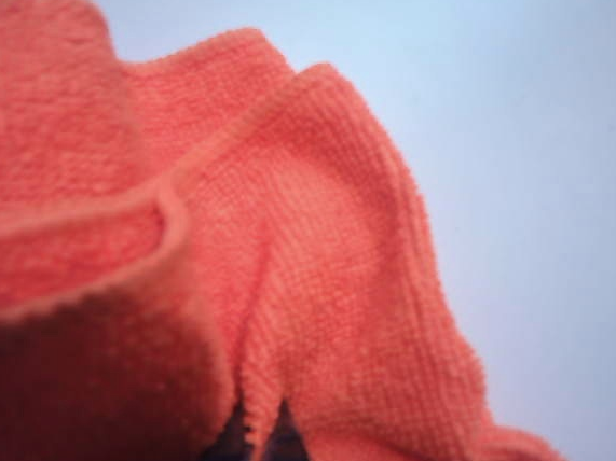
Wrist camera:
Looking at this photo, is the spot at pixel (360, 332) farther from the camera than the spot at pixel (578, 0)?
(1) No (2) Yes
(1)
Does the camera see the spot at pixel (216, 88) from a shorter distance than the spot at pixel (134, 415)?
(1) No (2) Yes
(1)
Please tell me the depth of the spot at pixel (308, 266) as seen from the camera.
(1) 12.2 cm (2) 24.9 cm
(1)
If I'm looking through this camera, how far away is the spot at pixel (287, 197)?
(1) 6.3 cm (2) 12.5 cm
(2)
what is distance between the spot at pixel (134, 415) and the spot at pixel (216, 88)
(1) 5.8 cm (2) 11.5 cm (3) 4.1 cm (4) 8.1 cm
(4)
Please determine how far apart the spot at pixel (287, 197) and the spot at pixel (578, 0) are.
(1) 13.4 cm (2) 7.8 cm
(1)
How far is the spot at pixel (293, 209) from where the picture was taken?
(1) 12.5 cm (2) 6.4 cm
(1)
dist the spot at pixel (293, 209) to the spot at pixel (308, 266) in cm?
1.5 cm
